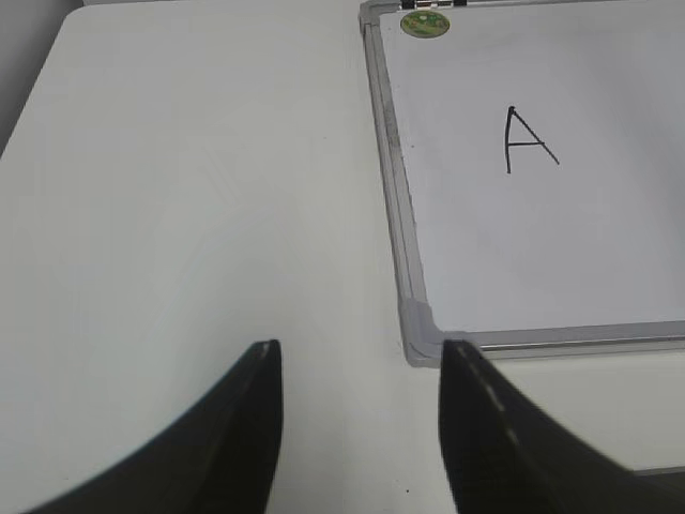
<question>So how far away from us is the pale bench at column 192, row 192 in this picture?
(A) 45.4 centimetres
(B) 27.9 centimetres</question>
<answer>A</answer>
<question>Please compute the straight-line distance between the pale bench at column 192, row 192 and the point at column 460, row 336.
(A) 3.5 centimetres
(B) 13.1 centimetres
(C) 6.8 centimetres
(D) 25.3 centimetres</question>
<answer>D</answer>
<question>So is the point at column 227, row 45 further from the camera than 100 centimetres, would you say?
(A) No
(B) Yes</question>
<answer>A</answer>
<question>quick check: the point at column 460, row 336 or the point at column 613, row 174 closer to cam?
(A) the point at column 460, row 336
(B) the point at column 613, row 174</question>
<answer>A</answer>
<question>How much deeper does the point at column 469, row 154 sit in the image than the point at column 375, row 333?
(A) 1.0 centimetres
(B) 4.8 centimetres
(C) 10.2 centimetres
(D) 2.2 centimetres</question>
<answer>C</answer>
<question>Is it the case that the point at column 229, row 473 is closer to the camera than the point at column 32, row 236?
(A) No
(B) Yes</question>
<answer>B</answer>
<question>How far apart, point to point, are the point at column 613, row 174 and the point at column 227, row 45?
(A) 19.7 centimetres
(B) 41.5 centimetres</question>
<answer>B</answer>
<question>How far does the point at column 469, row 154 sit from the point at column 375, row 333?
(A) 19.8 centimetres
(B) 40.2 centimetres</question>
<answer>A</answer>
